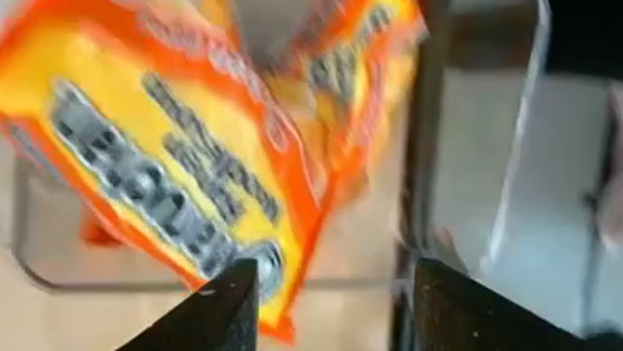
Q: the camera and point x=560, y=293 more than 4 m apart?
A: No.
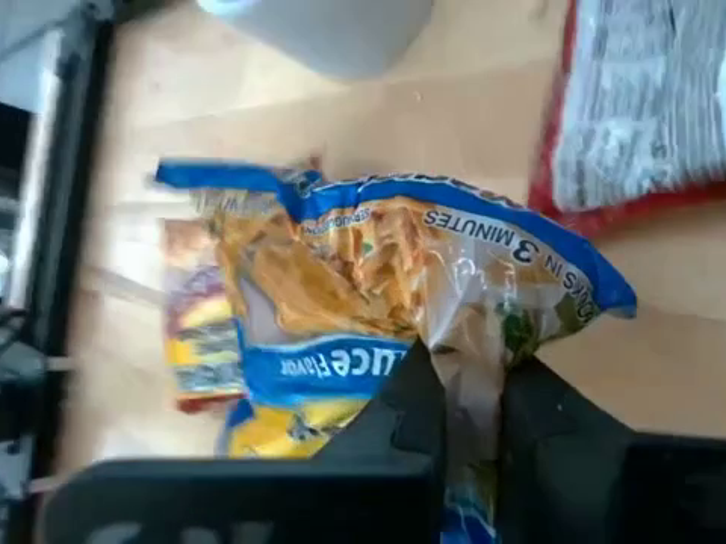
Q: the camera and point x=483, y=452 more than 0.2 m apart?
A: No.
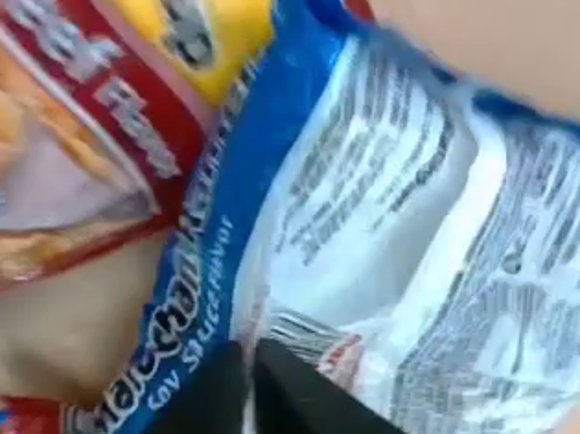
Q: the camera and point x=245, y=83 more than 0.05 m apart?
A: Yes.
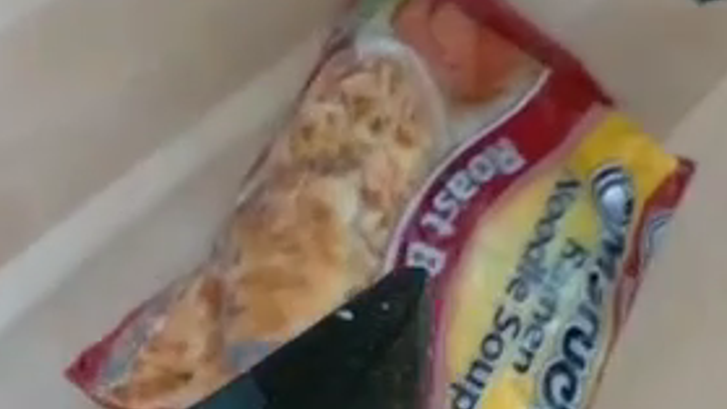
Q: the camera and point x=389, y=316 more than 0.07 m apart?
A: Yes.
